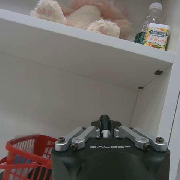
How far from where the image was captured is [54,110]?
0.46 metres

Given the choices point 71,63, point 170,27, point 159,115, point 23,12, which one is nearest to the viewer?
point 159,115

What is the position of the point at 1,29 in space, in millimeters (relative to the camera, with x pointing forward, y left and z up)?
(316, 185, 126)

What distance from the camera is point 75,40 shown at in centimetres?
25.3

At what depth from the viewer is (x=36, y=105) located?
0.47 metres

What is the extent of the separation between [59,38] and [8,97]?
1.073ft

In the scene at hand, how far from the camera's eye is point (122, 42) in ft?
0.77

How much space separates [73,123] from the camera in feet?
1.48

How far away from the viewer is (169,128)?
20.3cm

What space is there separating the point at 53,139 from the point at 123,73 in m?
0.28

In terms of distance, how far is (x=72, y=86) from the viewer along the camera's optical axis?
1.554 feet

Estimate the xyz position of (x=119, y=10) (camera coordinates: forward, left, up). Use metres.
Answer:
(0.433, -0.087, 0.238)

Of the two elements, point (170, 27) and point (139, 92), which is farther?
point (139, 92)

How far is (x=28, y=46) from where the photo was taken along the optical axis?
36.3cm

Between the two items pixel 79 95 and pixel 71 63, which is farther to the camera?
pixel 79 95

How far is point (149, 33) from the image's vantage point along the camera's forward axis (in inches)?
11.13

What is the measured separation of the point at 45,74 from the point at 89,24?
0.22 meters

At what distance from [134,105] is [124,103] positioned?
3.2 centimetres

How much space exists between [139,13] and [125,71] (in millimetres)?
300

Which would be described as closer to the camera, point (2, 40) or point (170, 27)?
point (170, 27)

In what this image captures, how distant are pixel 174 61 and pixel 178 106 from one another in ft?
0.23

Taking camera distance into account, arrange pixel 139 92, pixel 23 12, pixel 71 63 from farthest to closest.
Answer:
pixel 23 12 > pixel 139 92 > pixel 71 63

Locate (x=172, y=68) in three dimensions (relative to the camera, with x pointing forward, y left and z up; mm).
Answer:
(219, -127, 33)
